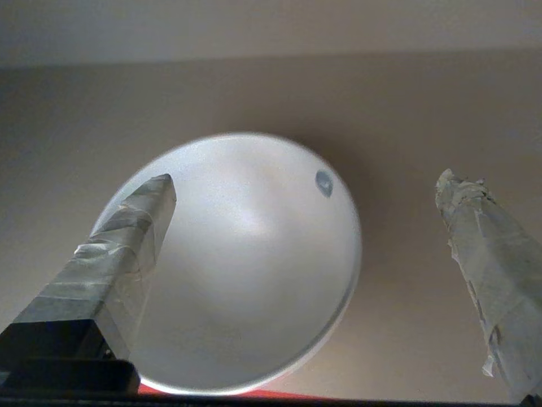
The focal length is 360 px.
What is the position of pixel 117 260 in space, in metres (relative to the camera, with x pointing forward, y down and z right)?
(0.090, 0.014, -0.038)

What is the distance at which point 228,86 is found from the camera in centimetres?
29.9

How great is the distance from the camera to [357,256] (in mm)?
144

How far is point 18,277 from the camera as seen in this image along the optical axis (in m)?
0.23

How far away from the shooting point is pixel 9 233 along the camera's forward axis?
25.6 centimetres

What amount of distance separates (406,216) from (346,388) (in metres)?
0.10

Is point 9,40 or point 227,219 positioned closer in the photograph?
point 227,219

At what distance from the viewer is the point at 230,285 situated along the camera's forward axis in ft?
0.66

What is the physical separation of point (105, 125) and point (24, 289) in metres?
0.14

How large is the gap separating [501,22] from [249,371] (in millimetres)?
287

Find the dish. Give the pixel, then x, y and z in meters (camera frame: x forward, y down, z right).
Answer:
(250,265), at (0.204, 0.035, -0.011)

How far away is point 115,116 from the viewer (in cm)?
30.3

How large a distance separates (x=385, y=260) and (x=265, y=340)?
7.8 centimetres

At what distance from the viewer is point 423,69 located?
0.28 m

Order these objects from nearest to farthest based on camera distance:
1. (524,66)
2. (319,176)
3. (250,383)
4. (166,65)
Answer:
(250,383) → (319,176) → (524,66) → (166,65)

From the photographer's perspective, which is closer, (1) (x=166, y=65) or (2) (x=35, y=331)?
(2) (x=35, y=331)

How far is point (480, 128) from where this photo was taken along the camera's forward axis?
239mm

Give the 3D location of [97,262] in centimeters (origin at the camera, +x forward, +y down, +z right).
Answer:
(8.9, 1.4, -4.2)
